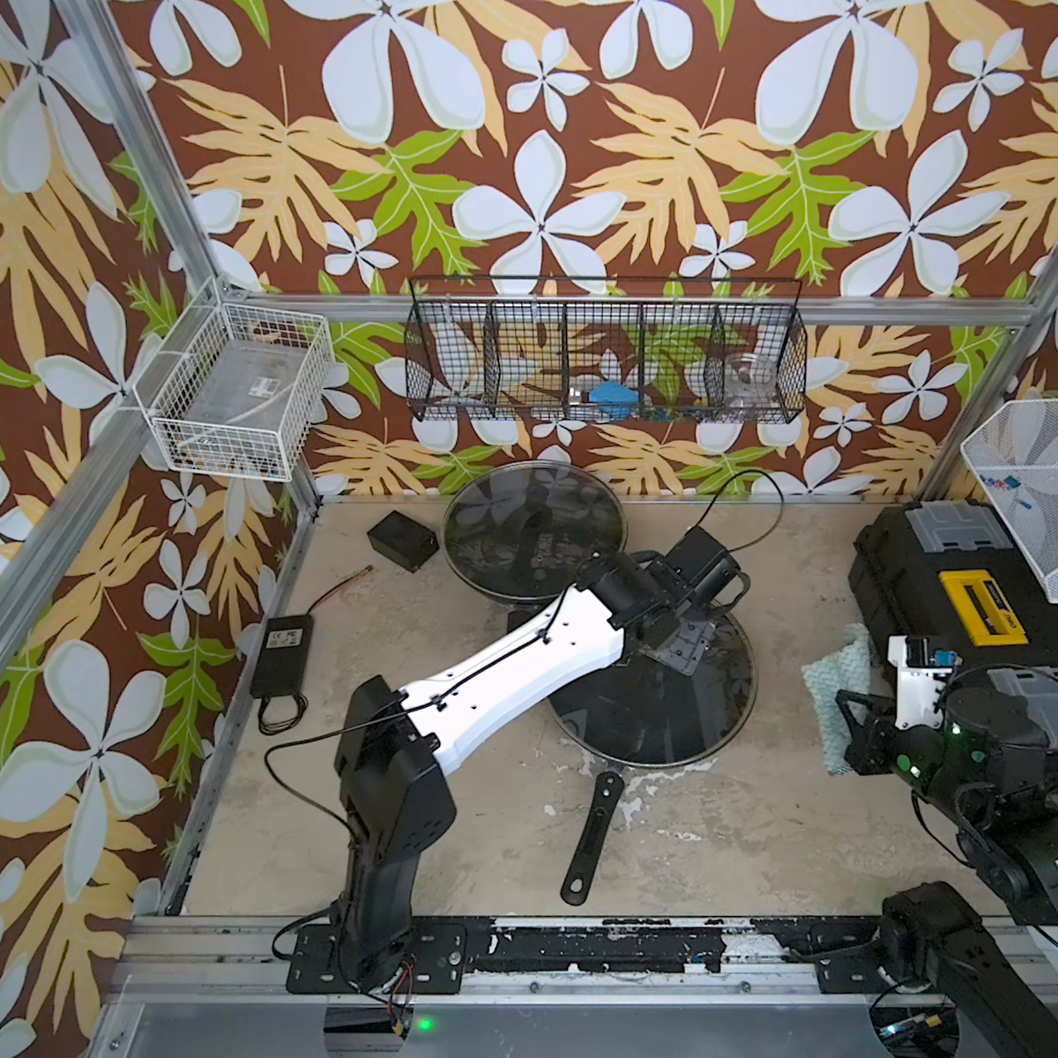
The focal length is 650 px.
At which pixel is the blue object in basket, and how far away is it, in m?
(614, 398), 0.960 m
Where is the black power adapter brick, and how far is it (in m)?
(281, 663), 0.989 m
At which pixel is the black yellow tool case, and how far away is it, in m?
(949, 575), 0.903 m
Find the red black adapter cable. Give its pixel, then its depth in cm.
(267, 730), 92.7 cm
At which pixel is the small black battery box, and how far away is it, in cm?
(408, 544), 110.9 cm
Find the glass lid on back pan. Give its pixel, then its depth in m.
(517, 530), 0.954 m
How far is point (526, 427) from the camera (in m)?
1.15
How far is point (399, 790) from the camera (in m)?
0.45
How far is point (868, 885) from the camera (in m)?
0.82
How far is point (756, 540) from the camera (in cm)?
69.8
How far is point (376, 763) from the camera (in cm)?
50.7
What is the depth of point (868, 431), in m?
1.15
